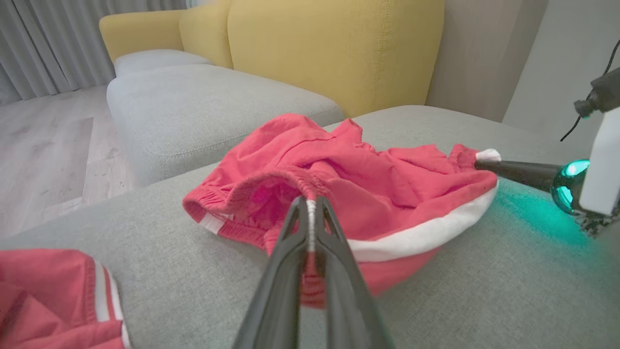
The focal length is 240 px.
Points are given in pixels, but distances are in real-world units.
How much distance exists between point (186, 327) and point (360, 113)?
2.334 ft

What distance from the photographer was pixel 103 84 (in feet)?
8.557

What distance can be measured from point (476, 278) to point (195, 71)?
3.834ft

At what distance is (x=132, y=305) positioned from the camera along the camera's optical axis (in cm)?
16.4

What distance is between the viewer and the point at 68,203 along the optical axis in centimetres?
86.9

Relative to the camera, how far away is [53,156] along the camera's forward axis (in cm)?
118.7

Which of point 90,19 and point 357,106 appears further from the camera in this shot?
point 90,19

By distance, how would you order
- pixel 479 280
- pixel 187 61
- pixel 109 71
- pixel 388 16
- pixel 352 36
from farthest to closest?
pixel 109 71 > pixel 187 61 > pixel 352 36 > pixel 388 16 > pixel 479 280

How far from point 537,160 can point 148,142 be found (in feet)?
2.338

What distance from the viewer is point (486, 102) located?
716 mm

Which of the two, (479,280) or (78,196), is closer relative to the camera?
(479,280)

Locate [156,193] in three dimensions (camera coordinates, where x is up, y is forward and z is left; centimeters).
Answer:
(-1.0, 29.5, 19.5)

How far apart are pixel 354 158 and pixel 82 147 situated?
5.581ft

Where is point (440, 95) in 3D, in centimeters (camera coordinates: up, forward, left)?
(31.6, 81.4, -45.0)

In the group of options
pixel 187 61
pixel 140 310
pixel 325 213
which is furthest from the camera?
pixel 187 61

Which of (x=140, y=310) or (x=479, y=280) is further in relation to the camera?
(x=479, y=280)

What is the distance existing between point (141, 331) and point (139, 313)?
14 mm

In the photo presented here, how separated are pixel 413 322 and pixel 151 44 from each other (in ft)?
9.251

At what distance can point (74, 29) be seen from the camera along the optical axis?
227.2 cm

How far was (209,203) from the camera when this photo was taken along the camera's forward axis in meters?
0.187

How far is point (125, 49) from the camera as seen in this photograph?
6.668 feet

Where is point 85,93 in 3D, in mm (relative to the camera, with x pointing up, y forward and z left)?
(944, 2292, 2292)

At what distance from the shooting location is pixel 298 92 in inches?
29.01
